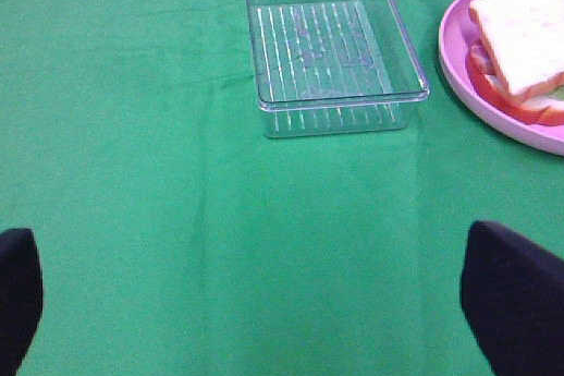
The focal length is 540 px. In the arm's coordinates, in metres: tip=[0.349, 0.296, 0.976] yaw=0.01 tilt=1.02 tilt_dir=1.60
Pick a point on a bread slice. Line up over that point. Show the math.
Bread slice: pixel (539, 27)
Spot straight below the gripper: below the picture
Error right in the picture ≈ 0.249 m
Error up in the picture ≈ 0.299 m
Picture right, in the arm's axes = (cos(yaw), sin(yaw)) = (cos(0.01), sin(0.01)) = (1.000, 0.010)
Picture up, in the arm's axes = (-sin(yaw), cos(yaw)) = (-0.010, 1.000)
Move = error right * picture right + error up * picture up = 0.249 * (1.000, 0.010) + 0.299 * (-0.010, 1.000) = (0.246, 0.301) m
New position = tip + move = (0.349, 0.296) + (0.246, 0.301) = (0.595, 0.597) m
Distance to move = sqrt(0.246^2 + 0.301^2) = 0.389 m
Lined up before the move (within 0.02 m)? 0.389 >= 0.02, so no
